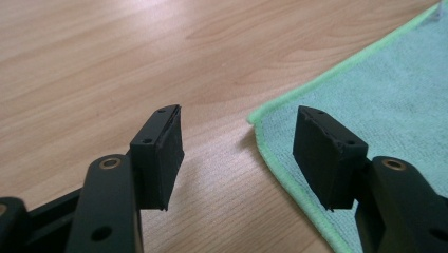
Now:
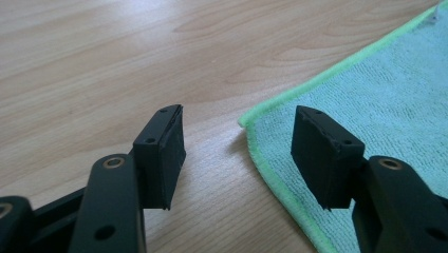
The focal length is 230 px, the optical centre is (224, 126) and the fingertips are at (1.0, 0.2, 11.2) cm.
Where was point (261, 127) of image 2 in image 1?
[268, 124]
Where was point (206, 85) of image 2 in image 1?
[217, 87]
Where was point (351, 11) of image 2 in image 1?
[354, 11]
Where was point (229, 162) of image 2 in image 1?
[240, 157]
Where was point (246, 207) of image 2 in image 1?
[256, 196]
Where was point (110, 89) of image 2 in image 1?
[131, 93]
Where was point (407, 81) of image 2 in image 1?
[409, 77]
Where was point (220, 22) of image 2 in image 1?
[229, 28]
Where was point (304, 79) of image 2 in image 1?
[309, 79]
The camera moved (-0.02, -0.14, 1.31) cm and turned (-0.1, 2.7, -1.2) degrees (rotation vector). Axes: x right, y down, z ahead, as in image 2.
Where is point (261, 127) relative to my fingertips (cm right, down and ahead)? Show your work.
In image 1: (268, 124)
Lens distortion: small
With the camera's turn undone = (268, 124) rotated by (0.1, -2.7, 1.2) degrees = (257, 124)
Shift in x = 257 − 261 = -4 px, too small to triangulate
Depth by eye ≈ 12.5 cm
Right of the camera = (x − centre x) × depth ÷ focal length = (261 − 224) × 12.5 ÷ 230 = 2.0 cm
Down from the camera = (y − centre y) × depth ÷ focal length = (127 − 126) × 12.5 ÷ 230 = 0.1 cm
Offset = (right, down, depth) − fingertips = (2.0, 0.1, 12.5) − (1.0, 0.2, 11.2) = (1.0, -0.1, 1.3) cm
Would closing now pinch that exact spot? maybe
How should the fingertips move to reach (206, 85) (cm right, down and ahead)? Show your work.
In image 1: (217, 87)
Lens distortion: small
With the camera's turn undone = (217, 87) rotated by (0.1, -2.7, 1.2) degrees = (207, 86)
Shift in x = 207 − 206 = 1 px, too small to triangulate
Depth by eye ≈ 14.6 cm
Right of the camera = (x − centre x) × depth ÷ focal length = (206 − 224) × 14.6 ÷ 230 = -1.1 cm
Down from the camera = (y − centre y) × depth ÷ focal length = (85 − 126) × 14.6 ÷ 230 = -2.6 cm
Offset = (right, down, depth) − fingertips = (-1.1, -2.6, 14.6) − (1.0, 0.2, 11.2) = (-2.1, -2.8, 3.4) cm
Would closing now pinch that exact spot? no
